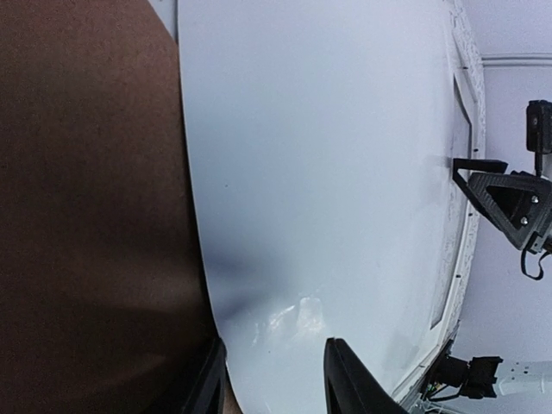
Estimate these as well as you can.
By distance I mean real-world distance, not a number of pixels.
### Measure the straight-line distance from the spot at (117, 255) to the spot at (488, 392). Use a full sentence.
distance from the spot at (117, 255) to the spot at (488, 392) is roughly 25.9 inches

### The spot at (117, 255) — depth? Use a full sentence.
The spot at (117, 255) lies at roughly 2.8 inches from the camera.

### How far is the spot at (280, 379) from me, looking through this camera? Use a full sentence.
Looking through the camera, the spot at (280, 379) is about 4.9 inches away.

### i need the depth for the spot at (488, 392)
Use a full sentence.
In camera coordinates, the spot at (488, 392) has a depth of 15.0 inches.

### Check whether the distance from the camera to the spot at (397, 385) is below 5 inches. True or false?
false

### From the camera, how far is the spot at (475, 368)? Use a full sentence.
The camera sees the spot at (475, 368) at a depth of 17.1 inches.

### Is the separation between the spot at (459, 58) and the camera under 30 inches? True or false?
true

